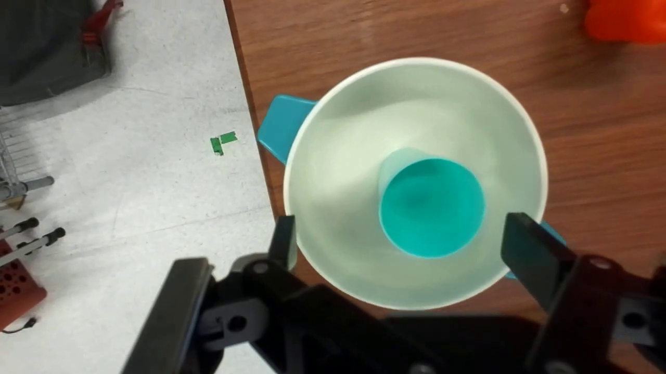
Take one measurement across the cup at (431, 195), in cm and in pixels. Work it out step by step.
Real span ≈ 4.8 cm
Edge pixels: (412, 255), (443, 158)
Span in pixels = √((443 − 412)² + (255 − 158)²) = 102 px
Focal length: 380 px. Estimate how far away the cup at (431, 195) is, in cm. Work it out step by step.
Depth = focal length × real span ÷ span in pixels = 380 × 4.8 ÷ 102 = 17.9 cm
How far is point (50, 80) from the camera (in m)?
0.864
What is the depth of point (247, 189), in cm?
102.7
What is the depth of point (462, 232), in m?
0.178
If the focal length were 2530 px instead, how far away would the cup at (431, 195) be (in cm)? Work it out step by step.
Depth = focal length × real span ÷ span in pixels = 2530 × 4.8 ÷ 102 = 119.1 cm
